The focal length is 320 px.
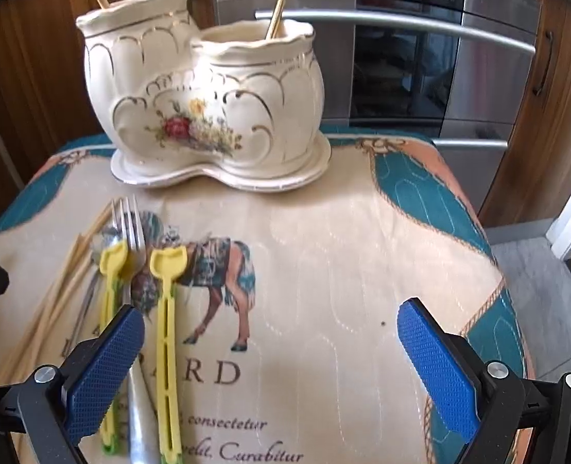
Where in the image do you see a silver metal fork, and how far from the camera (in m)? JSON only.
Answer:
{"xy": [142, 426], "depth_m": 0.122}

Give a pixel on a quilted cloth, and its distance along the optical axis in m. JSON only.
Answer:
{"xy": [323, 268], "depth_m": 0.189}

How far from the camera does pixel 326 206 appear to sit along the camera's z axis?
0.743ft

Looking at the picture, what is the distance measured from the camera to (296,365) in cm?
14.7

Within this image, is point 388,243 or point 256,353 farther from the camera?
point 388,243

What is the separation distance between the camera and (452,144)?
1.659ft

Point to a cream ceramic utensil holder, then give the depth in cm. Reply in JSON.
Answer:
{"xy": [205, 93], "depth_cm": 17.4}

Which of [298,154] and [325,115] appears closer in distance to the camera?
[298,154]

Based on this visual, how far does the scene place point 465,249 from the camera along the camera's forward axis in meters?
0.193

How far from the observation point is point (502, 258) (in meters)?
0.818

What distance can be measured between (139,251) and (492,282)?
23.7cm

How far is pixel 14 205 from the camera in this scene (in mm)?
235

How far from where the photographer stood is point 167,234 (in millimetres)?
213

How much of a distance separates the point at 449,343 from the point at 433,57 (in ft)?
1.675

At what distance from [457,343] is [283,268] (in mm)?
123

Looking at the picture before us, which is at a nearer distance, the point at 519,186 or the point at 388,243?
the point at 388,243

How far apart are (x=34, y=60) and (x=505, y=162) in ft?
3.160

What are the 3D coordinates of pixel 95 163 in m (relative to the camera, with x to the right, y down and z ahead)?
(-0.191, -0.068, 0.274)

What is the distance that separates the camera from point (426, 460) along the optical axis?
0.107 metres

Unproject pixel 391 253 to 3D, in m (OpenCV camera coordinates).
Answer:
(0.068, 0.014, 0.195)
